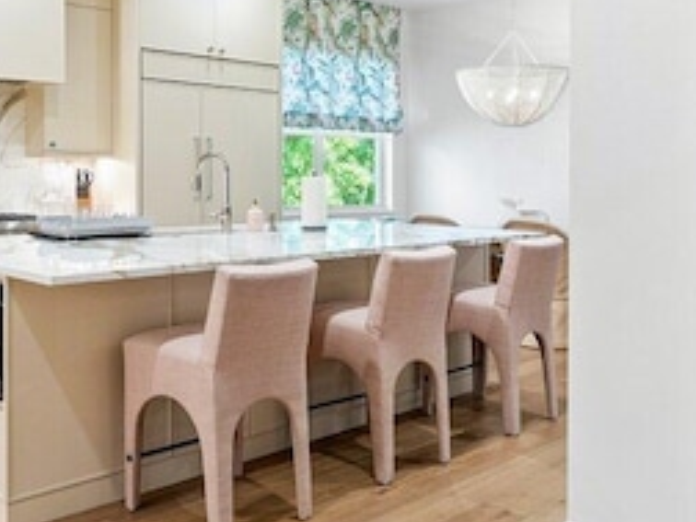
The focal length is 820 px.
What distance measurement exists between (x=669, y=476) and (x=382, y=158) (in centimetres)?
630

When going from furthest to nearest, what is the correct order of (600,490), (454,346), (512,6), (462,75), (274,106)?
1. (512,6)
2. (274,106)
3. (462,75)
4. (454,346)
5. (600,490)

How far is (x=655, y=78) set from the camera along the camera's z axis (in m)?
2.04

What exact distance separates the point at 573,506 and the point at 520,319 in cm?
128

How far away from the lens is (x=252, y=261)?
9.05 feet

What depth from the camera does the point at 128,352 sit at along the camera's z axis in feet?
8.98

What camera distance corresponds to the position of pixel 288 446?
3380mm

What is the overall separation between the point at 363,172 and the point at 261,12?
7.96 ft

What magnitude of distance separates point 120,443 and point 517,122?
3.25 metres

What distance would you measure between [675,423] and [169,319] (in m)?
1.73

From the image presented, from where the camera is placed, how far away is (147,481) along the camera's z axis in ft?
9.67

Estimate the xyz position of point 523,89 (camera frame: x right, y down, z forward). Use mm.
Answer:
(1081, -1059, 4884)

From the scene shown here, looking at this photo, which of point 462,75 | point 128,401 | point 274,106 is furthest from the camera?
point 274,106

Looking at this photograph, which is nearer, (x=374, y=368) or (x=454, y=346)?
(x=374, y=368)

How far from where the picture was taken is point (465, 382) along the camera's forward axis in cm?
416

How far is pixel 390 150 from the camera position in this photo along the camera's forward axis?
817 cm

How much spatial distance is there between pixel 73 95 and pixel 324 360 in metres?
2.99

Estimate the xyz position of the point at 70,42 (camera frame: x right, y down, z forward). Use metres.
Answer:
(-1.80, -1.44, 5.30)

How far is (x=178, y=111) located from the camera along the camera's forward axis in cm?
559

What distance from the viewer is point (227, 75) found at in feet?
19.1

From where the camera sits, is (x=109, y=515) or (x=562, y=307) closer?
(x=109, y=515)

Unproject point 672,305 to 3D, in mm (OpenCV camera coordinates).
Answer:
(829, 107, 2063)

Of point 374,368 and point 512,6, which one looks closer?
point 374,368
